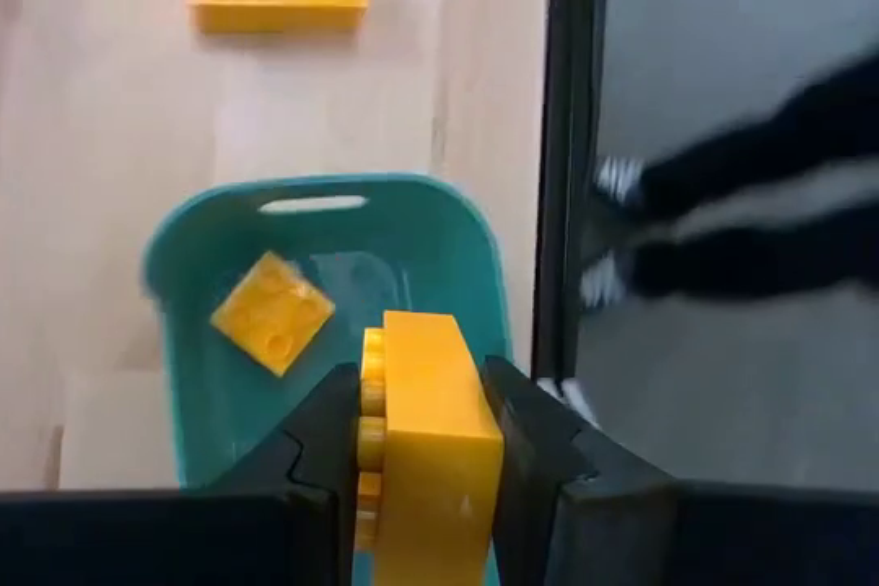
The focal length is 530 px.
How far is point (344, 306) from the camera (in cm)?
21.1
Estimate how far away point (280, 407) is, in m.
0.206
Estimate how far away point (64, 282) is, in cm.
19.3
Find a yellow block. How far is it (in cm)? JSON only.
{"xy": [443, 450], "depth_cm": 7.7}
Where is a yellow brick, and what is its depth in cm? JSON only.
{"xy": [272, 314], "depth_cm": 18.2}
